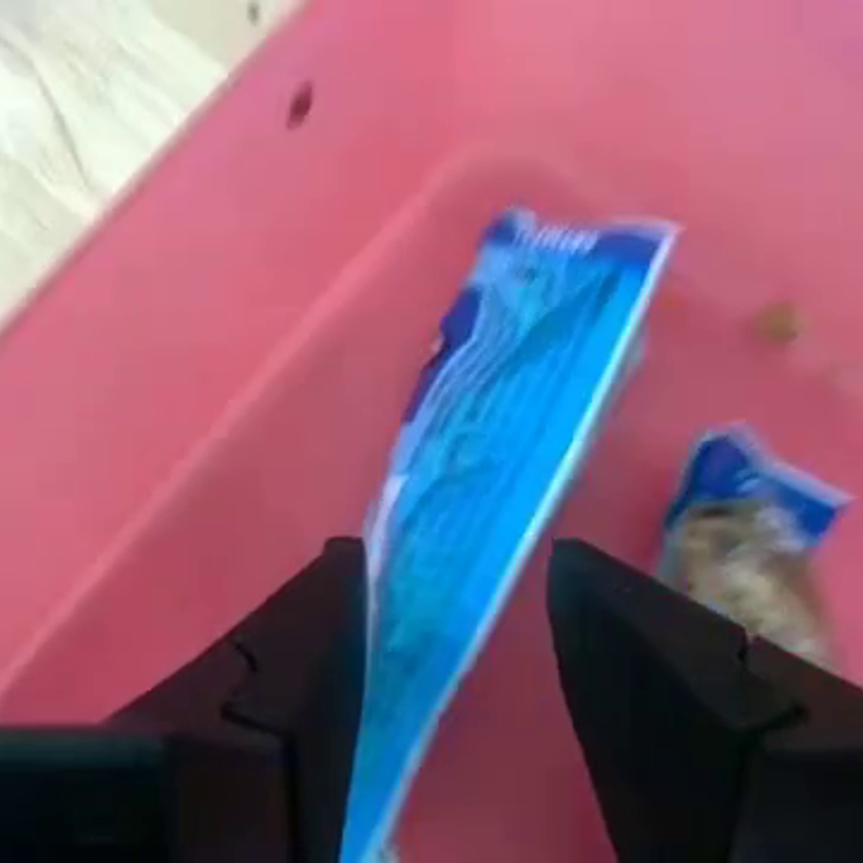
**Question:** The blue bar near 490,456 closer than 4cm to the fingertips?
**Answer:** Yes.

